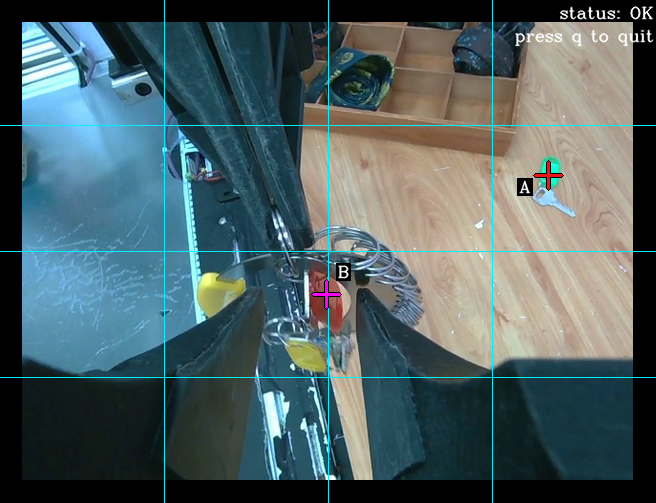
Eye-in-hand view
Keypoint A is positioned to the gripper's right.
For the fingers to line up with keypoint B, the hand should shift 0.007 meters to the right.
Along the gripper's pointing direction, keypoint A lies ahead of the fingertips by 0.295 meters.
